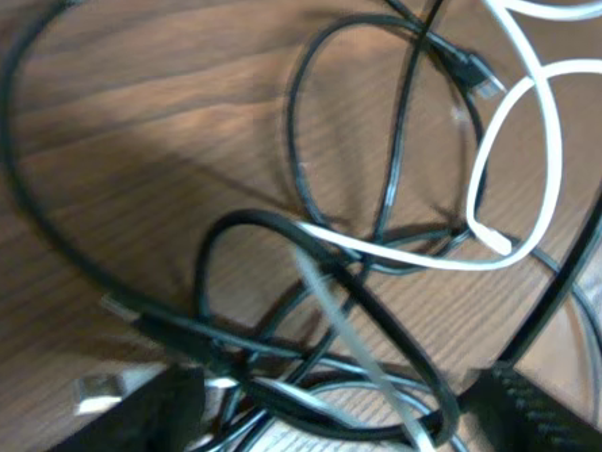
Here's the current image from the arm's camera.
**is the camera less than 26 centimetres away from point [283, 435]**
Yes

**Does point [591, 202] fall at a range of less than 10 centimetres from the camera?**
No

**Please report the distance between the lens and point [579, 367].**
Approx. 23.1 centimetres

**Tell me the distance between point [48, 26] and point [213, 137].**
Approx. 6.7 centimetres

